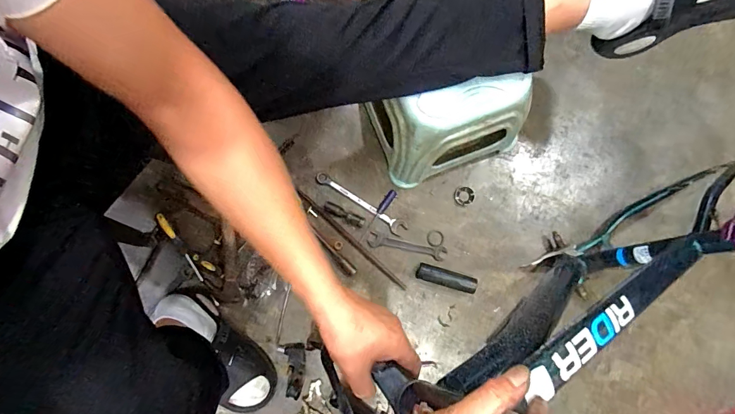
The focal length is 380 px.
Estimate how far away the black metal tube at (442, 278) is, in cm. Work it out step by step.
Opposite edges: (416, 269), (477, 287)
Physical size parallel to the image plane ≈ 12.6 cm
Size in the image = √((477 − 416)² + (287 − 269)²) = 64 px
Distance from the camera = focal length × physical size ÷ size in the image = 380 × 12.6 ÷ 64 = 74.8 cm
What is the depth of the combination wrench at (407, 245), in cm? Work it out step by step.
Opposite edges: (369, 233), (447, 249)
Physical size parallel to the image plane ≈ 16.1 cm
Size in the image = √((447 − 369)² + (249 − 233)²) = 80 px
Distance from the camera = focal length × physical size ÷ size in the image = 380 × 16.1 ÷ 80 = 76.5 cm
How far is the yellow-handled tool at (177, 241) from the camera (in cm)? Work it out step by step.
Opposite edges: (156, 213), (203, 279)
Physical size parallel to the image plane ≈ 16.4 cm
Size in the image = √((203 − 156)² + (279 − 213)²) = 81 px
Distance from the camera = focal length × physical size ÷ size in the image = 380 × 16.4 ÷ 81 = 76.9 cm
